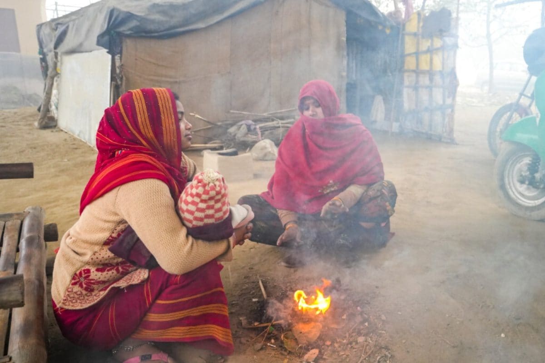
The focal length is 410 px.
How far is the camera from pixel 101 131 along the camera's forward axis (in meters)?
1.89

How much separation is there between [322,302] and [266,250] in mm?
1073

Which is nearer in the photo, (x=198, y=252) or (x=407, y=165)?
(x=198, y=252)

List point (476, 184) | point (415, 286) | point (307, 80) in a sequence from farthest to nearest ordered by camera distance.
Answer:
point (307, 80)
point (476, 184)
point (415, 286)

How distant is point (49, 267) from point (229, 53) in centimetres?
566

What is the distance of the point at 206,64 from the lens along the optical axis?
7.68 metres

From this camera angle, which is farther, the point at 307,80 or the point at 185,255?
the point at 307,80

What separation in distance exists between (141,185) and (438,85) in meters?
8.73

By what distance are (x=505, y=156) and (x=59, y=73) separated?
403 inches

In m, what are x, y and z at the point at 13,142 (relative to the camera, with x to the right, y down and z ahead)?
(-5.42, -0.81, 8.66)

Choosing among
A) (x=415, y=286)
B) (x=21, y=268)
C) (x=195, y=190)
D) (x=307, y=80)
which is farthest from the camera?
(x=307, y=80)

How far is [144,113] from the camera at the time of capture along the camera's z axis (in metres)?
1.88

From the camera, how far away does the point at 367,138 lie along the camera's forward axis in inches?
128

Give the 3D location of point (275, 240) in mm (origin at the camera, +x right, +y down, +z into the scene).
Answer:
(27, 461, 3244)

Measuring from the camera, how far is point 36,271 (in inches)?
90.7

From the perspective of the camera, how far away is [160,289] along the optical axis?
6.27ft

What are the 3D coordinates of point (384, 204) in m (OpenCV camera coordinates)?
(0.86, 0.18, 3.17)

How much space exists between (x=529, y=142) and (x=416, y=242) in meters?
1.72

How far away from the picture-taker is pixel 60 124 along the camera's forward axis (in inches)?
419

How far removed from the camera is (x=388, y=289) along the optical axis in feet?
9.15

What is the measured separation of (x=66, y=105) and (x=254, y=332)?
9398 mm

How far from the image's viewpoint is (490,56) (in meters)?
15.5

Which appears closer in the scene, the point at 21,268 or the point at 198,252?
the point at 198,252
